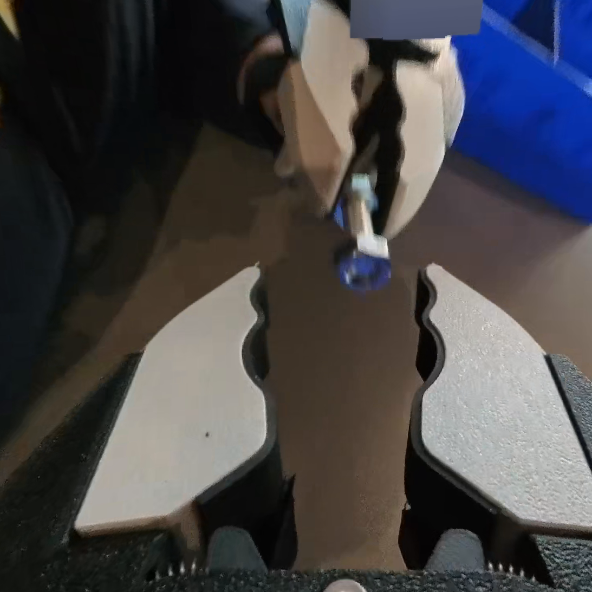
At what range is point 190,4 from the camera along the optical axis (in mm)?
239

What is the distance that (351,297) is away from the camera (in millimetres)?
276

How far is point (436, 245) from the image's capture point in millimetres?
314

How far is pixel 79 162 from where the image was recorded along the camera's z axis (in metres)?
0.173

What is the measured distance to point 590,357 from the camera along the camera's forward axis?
325 mm

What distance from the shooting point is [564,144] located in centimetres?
31.1

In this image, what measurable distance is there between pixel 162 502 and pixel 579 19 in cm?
54.6

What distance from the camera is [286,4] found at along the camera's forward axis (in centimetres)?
16.6

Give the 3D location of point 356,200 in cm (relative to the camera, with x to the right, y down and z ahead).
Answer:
(2.3, -3.3, 14.9)

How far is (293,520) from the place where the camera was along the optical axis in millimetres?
219

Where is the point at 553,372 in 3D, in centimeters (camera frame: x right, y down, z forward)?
(5.1, 1.5, 8.0)

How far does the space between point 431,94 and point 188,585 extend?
0.195 meters

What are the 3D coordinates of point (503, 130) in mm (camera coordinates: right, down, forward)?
(163, -127, 321)

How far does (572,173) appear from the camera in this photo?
1.095 ft
